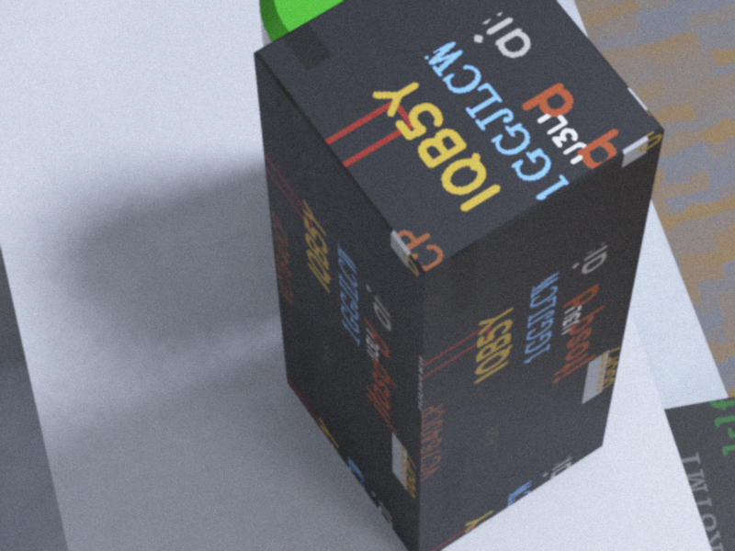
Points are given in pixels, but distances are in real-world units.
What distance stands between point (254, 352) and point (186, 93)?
9.5 cm

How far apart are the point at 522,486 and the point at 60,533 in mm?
429

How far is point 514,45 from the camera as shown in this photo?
586 mm

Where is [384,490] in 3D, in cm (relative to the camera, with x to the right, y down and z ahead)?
(0.5, 6.2, 72.3)

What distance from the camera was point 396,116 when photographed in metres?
0.578

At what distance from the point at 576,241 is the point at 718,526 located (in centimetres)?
50.2

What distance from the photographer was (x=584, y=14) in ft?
6.381

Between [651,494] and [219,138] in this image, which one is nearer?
[651,494]

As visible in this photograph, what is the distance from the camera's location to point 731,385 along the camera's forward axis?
1.807m

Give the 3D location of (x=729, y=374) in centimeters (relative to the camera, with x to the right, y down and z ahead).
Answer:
(26.2, 7.2, 181.1)

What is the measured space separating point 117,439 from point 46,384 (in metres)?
0.029

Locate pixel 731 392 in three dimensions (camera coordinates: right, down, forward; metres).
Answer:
(0.263, 0.085, 1.804)

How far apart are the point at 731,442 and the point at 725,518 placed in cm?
3.6

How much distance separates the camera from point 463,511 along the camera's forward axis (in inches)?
28.40

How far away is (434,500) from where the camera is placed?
69.6 cm

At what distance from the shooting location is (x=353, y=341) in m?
0.656

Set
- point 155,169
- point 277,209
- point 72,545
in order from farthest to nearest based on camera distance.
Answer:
point 155,169
point 72,545
point 277,209

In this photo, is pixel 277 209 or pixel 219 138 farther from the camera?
pixel 219 138

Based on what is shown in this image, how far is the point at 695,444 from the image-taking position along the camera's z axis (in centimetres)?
109.4

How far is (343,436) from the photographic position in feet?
2.405

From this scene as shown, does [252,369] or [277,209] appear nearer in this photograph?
[277,209]

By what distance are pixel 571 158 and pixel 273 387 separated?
21.4 cm

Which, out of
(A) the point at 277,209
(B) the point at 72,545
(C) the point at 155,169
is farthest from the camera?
(C) the point at 155,169
